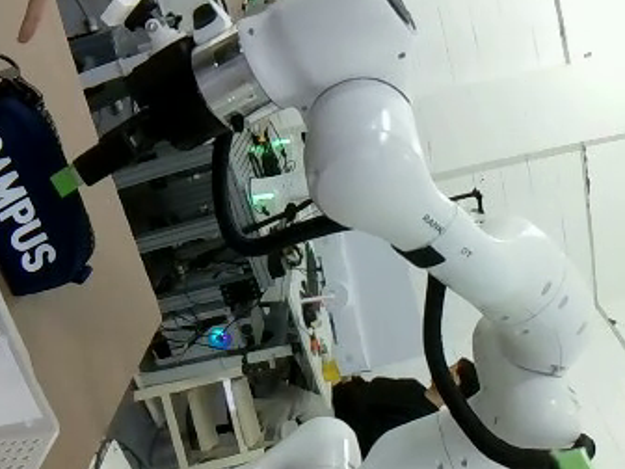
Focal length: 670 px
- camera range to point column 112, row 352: 84.0 centimeters
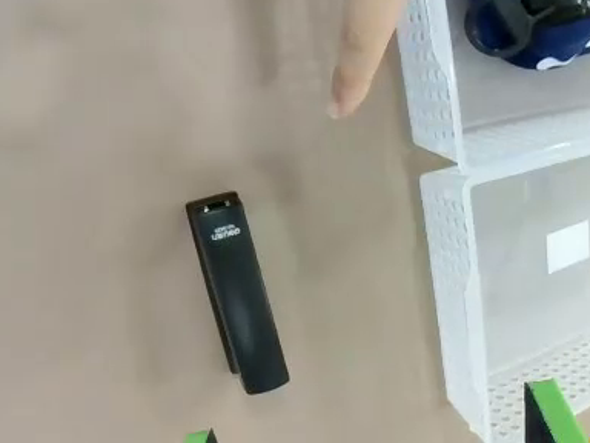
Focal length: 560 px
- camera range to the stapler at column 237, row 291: 31.2 centimeters
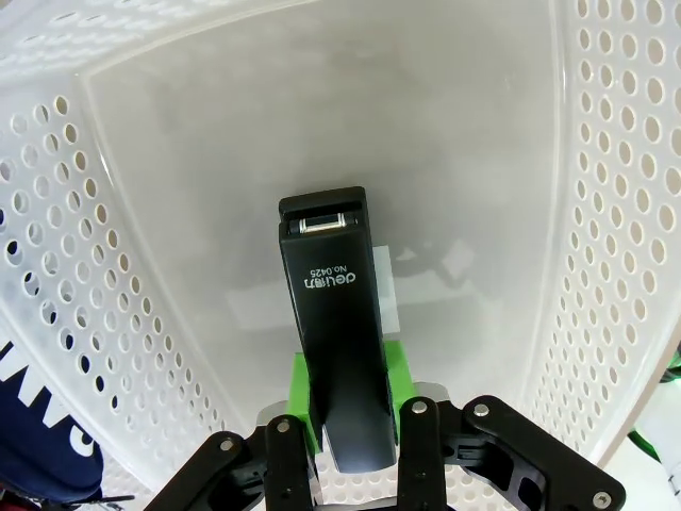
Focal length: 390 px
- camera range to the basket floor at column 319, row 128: 13.2 centimeters
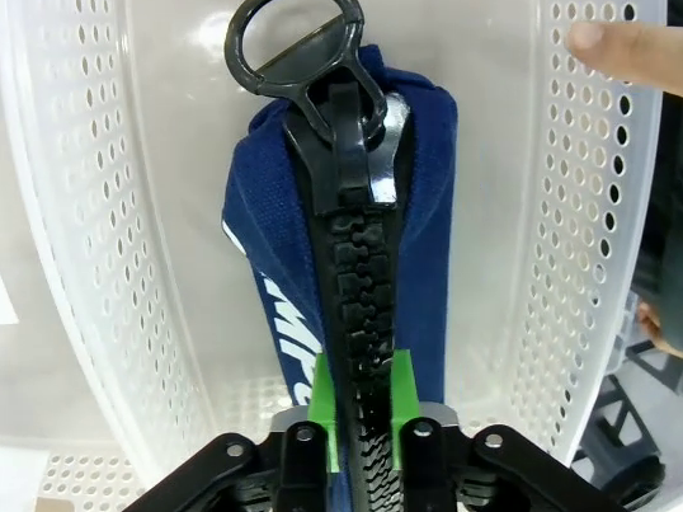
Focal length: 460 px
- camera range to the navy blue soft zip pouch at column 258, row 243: 12.9 centimeters
